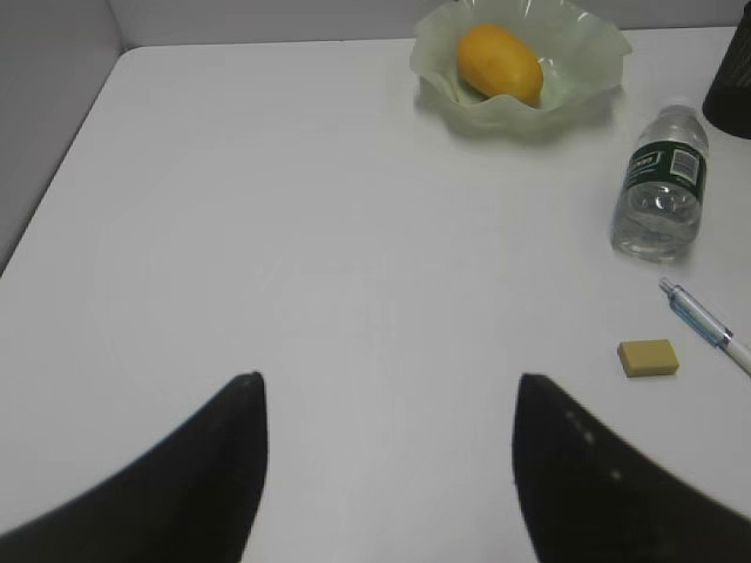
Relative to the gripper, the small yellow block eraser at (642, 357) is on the right.
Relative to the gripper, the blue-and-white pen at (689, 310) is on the right.
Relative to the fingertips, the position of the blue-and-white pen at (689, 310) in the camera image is higher.
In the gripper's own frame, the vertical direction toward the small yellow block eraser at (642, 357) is down.
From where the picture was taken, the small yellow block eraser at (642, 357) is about 381 millimeters away.
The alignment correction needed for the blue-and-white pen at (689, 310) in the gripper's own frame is 217 millimeters to the right and 103 millimeters down.
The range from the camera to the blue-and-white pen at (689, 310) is 410 millimeters.
